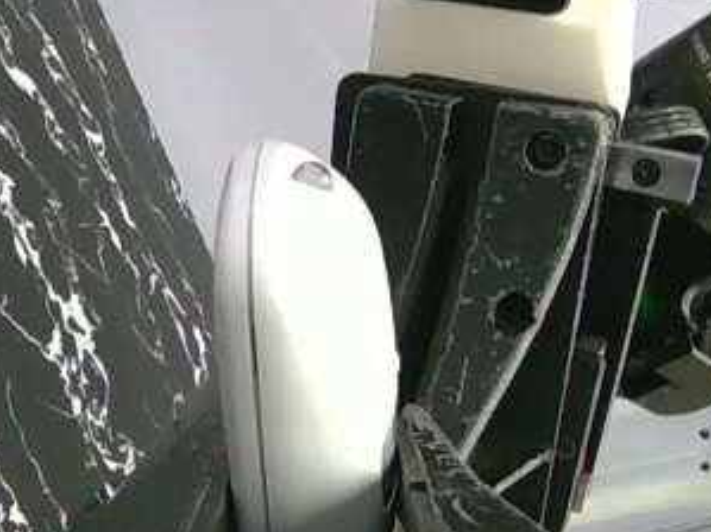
Prompt: Estimate how far the spot at pixel column 403, row 43 lies from the spot at pixel column 657, row 347 in the physical scene.
[A] 27 centimeters
[B] 15 centimeters
Response: B

Prompt: What's the distance from my viewpoint to the spot at pixel column 678, row 307?
[A] 10 centimeters
[B] 30 centimeters
[C] 6 centimeters
[D] 17 centimeters
Response: B

Prompt: the spot at pixel column 98, row 338 or the spot at pixel column 124, row 219 nearer to camera
[A] the spot at pixel column 124, row 219
[B] the spot at pixel column 98, row 338
Response: B

Prompt: Distance from the spot at pixel column 98, row 338 to the spot at pixel column 296, row 70?
[A] 17 centimeters
[B] 34 centimeters
Response: B

